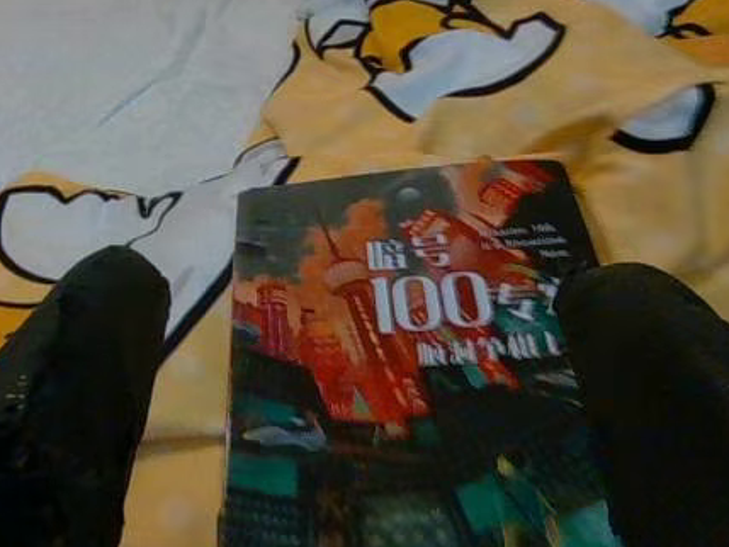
Q1. Which has the larger distance to the camera, the book near (408, 391) or point (673, 396)? Use a full sentence.
A1. Between the book near (408, 391) and point (673, 396), the object deeper in the scene is the book near (408, 391).

Q2. Compute the depth of point (14, 403) in camera coordinates. Give it in centimetres. Roughly is fine. Use a full sentence.
A2. The distance between the camera and point (14, 403) comes out to 6 centimeters.

Q3. What distance separates point (274, 68) from the camera? Give it in centimetres. Roughly is fine. Tell me briefly.
A3. The distance between the lens and point (274, 68) is 51 centimeters.

Q4. Which is closest to the camera between point (28, 75) and point (400, 462)? Use a full sentence.
A4. In this photo, of point (28, 75) and point (400, 462), the one closer to the camera is point (400, 462).

Q5. How far does the camera sit from point (582, 92)? Give it in centimetres. Roughly is fine. Use a full sentence.
A5. Judging by eye, point (582, 92) is 32 centimeters from the camera.

